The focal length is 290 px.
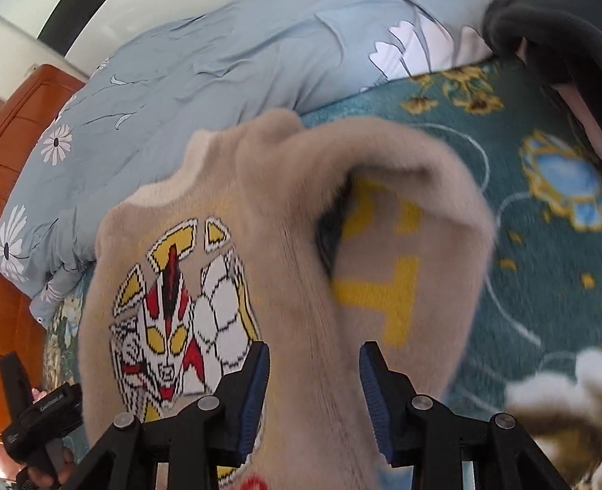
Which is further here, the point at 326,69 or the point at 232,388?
the point at 326,69

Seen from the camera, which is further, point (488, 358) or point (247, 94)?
point (247, 94)

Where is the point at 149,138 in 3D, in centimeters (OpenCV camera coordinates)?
(-27.6, -20.1, 45.0)

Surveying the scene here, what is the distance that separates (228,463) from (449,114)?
0.263 meters

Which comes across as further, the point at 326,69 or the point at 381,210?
the point at 326,69

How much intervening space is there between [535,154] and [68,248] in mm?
718

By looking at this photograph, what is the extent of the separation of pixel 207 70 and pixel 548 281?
0.548 meters

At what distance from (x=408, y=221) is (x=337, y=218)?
5.2 centimetres

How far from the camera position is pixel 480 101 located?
18.8cm

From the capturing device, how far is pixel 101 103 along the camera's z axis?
703 millimetres

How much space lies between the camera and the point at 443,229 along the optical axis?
0.514 feet

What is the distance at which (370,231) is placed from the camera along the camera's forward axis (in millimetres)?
185

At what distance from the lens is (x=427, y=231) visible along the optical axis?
16.3cm

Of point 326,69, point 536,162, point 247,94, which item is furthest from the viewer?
point 247,94

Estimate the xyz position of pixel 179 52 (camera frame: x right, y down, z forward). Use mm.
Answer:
(-417, -670, 760)

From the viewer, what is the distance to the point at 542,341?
0.364ft

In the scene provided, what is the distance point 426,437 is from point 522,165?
191 millimetres

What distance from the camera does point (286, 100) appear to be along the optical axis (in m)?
0.277

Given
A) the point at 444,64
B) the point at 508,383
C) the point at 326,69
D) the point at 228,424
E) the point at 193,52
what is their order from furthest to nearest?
the point at 193,52
the point at 326,69
the point at 444,64
the point at 508,383
the point at 228,424

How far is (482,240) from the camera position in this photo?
13.9 cm

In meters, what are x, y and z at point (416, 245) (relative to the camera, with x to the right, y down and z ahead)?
(0.070, -0.001, 0.164)

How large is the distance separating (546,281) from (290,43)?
0.352 meters

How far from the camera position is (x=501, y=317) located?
0.428 feet
